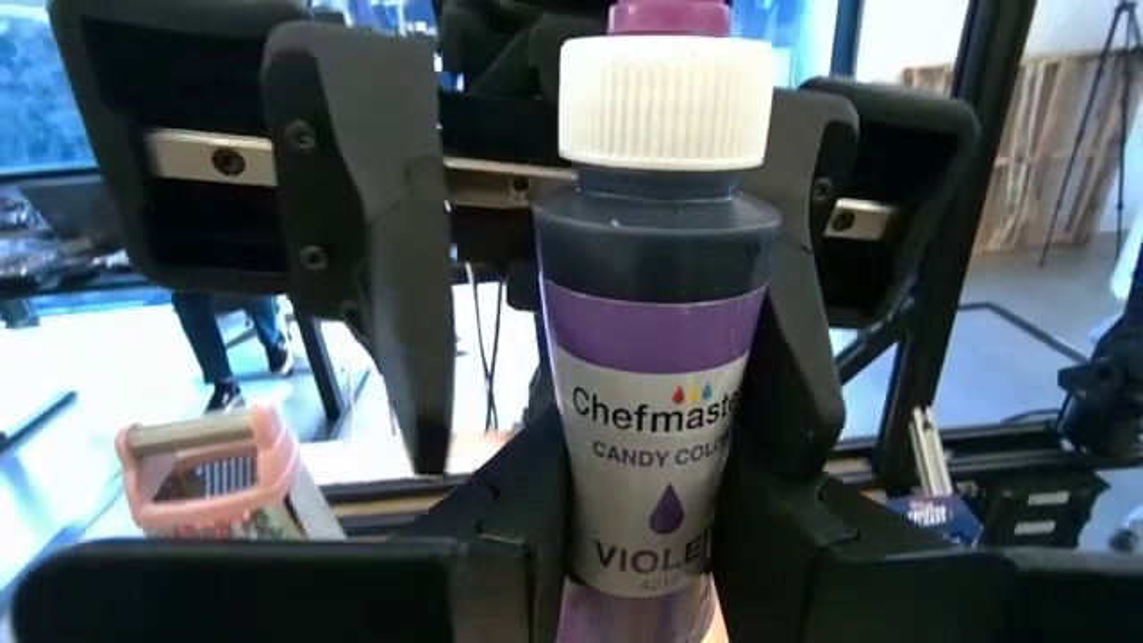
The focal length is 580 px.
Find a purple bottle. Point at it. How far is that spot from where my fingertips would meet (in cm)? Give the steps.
Where the fingertips would meet: pixel (630, 428), depth ~ 11.0 cm
Purple bottle: pixel (652, 234), depth ~ 6.6 cm
Forward = object depth - fingertip depth = 6.6 - 11.0 = -4.4 cm
Right of the fingertips ~ -0.1 cm
Down from the fingertips ~ -3.0 cm
Straight-line distance = sqrt(forward**2 + right**2 + down**2) = sqrt((-4.4)**2 + (-0.1)**2 + (-3.0)**2) = 5.3 cm
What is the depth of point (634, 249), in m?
0.067
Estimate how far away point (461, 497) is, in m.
0.068
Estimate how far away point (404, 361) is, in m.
0.068
